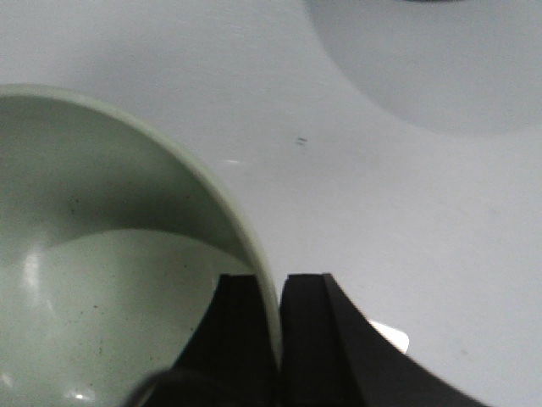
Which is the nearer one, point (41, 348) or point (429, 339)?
point (41, 348)

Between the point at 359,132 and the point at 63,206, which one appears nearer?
the point at 63,206

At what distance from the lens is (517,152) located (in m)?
0.227

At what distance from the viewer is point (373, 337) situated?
8.5 centimetres

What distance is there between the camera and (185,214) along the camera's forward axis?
16.2 centimetres

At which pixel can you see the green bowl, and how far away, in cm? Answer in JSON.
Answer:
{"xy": [101, 280], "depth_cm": 16.2}

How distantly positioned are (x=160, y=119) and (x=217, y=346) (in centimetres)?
18.2

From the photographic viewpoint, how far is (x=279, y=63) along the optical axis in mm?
236

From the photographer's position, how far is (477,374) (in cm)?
22.9

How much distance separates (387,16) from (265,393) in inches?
8.53

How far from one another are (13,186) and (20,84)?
0.127 m

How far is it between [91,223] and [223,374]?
0.356 ft

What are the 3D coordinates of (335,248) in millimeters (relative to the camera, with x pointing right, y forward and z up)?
(38, 234, -31)

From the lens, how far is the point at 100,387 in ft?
0.515

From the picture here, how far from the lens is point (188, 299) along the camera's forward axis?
162 mm

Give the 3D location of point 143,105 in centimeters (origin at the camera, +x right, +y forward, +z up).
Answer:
(-7.2, 24.2, 5.1)

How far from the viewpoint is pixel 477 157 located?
228 mm

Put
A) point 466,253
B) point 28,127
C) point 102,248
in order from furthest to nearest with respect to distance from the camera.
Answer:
point 466,253
point 102,248
point 28,127
